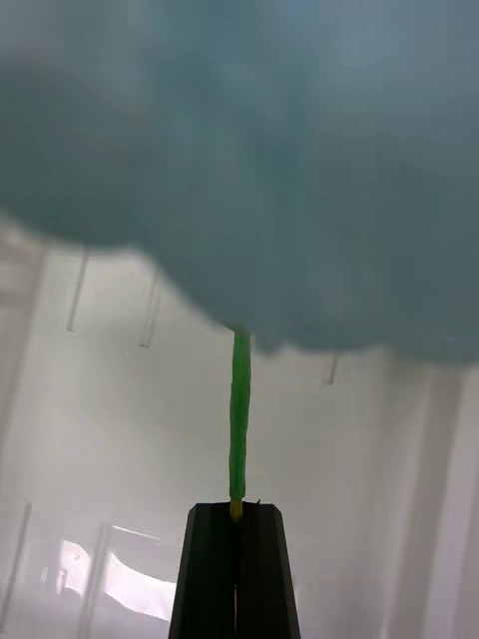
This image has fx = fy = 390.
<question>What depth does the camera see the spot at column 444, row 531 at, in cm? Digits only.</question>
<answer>20.9</answer>
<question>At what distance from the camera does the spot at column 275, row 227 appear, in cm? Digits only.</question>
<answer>20.5</answer>
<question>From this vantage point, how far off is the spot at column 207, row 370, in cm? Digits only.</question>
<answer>22.7</answer>
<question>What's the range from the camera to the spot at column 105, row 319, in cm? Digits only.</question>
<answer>23.7</answer>
